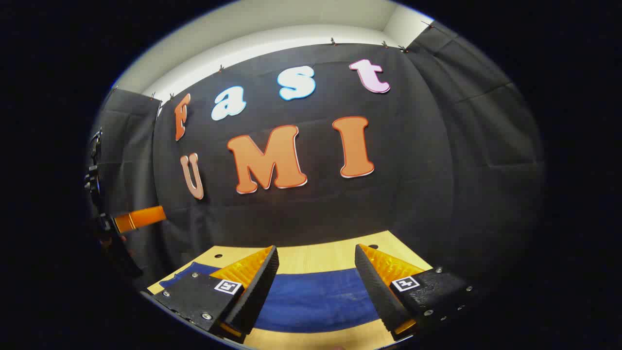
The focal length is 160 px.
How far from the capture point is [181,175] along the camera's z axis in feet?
2.320

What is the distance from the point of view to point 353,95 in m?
0.627

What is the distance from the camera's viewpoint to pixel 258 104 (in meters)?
0.663

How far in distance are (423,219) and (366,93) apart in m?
0.785

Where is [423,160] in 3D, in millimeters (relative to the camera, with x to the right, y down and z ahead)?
(542, -103, 614)

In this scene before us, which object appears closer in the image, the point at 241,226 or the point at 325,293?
the point at 325,293

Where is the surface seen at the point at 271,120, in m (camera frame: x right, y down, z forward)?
(-0.188, -0.309, 0.662)

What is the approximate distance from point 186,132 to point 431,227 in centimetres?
155.8

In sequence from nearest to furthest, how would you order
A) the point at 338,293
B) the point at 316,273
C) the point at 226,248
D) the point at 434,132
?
the point at 338,293, the point at 316,273, the point at 434,132, the point at 226,248

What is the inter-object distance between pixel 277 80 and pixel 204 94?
0.509 metres

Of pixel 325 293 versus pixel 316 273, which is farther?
pixel 316 273

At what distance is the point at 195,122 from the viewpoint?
682 mm

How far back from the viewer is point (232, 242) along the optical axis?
2.420 feet

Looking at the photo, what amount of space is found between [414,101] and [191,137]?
1.276 meters

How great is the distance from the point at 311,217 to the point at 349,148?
15.22 inches

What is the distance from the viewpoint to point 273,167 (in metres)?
0.664

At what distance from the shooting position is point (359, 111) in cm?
63.2

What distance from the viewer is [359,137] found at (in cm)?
63.8

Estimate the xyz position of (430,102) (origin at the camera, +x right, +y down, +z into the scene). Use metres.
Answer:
(0.654, -0.479, 0.566)

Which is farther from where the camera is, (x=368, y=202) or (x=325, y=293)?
(x=368, y=202)

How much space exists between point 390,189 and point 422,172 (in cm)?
19.6

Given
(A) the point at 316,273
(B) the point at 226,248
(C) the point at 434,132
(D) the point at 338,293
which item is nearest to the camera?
(D) the point at 338,293

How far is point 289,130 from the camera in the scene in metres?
0.641
